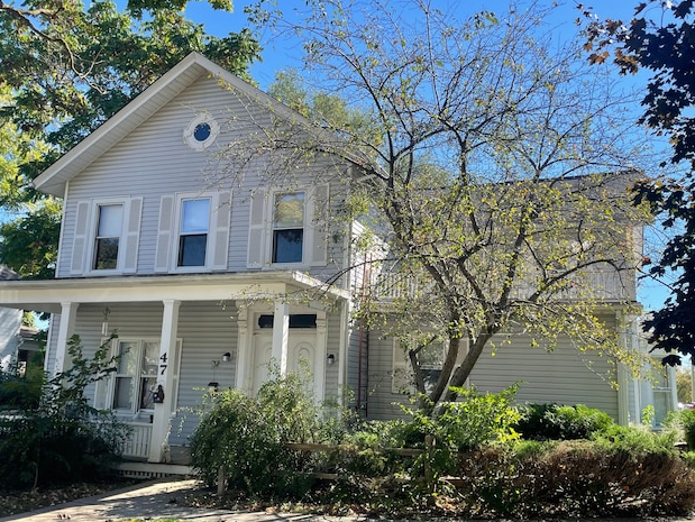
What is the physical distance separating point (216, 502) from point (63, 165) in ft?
31.9

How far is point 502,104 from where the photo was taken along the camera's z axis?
9619 millimetres

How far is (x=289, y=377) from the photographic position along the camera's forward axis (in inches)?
368

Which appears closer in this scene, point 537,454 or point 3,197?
point 537,454

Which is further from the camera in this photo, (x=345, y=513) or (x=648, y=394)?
(x=648, y=394)

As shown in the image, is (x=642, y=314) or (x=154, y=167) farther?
(x=154, y=167)

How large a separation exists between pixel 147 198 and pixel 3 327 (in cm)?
1779

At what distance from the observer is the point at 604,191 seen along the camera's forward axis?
9.88 metres

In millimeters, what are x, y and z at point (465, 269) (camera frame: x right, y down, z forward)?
(1758, 134, 9379)

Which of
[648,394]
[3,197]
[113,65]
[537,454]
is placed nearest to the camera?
[537,454]

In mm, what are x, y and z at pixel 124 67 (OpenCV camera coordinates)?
(-7575, -6548, 21322)

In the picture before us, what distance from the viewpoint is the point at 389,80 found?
9.87 meters

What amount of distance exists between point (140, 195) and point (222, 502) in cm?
838

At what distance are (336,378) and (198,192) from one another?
520 centimetres

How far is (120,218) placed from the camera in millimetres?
14842

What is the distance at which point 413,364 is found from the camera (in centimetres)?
1169

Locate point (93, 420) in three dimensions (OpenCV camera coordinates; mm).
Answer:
(-4793, 3012, 11849)

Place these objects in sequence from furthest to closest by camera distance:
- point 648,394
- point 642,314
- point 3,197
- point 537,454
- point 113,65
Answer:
point 3,197
point 113,65
point 648,394
point 642,314
point 537,454

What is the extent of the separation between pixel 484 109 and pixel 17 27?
9.80 meters

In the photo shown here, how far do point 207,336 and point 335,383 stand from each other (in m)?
3.17

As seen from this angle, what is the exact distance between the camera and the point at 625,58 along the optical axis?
6141 mm

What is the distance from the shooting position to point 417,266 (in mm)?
9479

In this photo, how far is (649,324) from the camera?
5.19m
